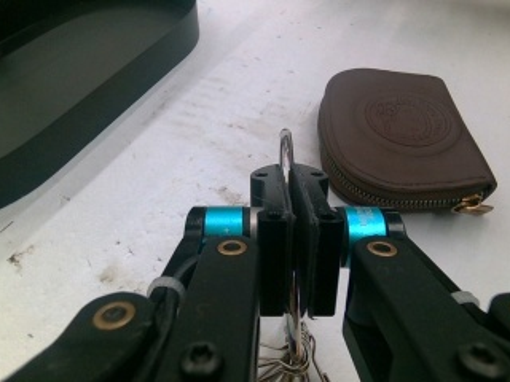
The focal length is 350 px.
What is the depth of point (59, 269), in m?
0.173
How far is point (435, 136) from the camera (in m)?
0.194
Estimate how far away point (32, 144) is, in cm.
19.0
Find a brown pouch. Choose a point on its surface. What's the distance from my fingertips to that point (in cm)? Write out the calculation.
Where the fingertips would meet: pixel (284, 213), depth ≈ 11.4 cm
Brown pouch: pixel (404, 163), depth ≈ 18.2 cm
Forward = object depth - fingertip depth = 18.2 - 11.4 = 6.8 cm
Right of the fingertips ≈ 6.9 cm
Down from the fingertips ≈ -2.2 cm
Straight-line distance = √(forward² + right² + down²) = √(6.8² + 6.9² + (-2.2)²) = 9.9 cm
